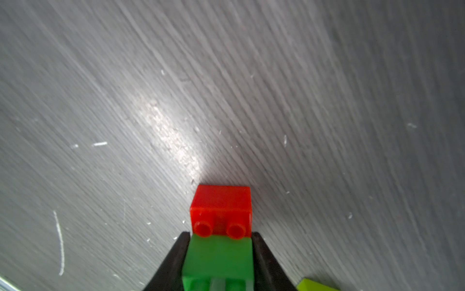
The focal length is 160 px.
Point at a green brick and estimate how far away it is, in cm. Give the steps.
Position in the image: (218, 262)
Opposite edges: (184, 262), (252, 262)
Size in pixels = 252 - 184 = 68 px
Physical size ~ 3.1 cm
Distance = focal length * physical size / size in pixels = 160 * 3.1 / 68 = 7.3 cm
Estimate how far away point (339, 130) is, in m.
0.08
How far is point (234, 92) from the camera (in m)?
0.08
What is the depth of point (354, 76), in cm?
7.2
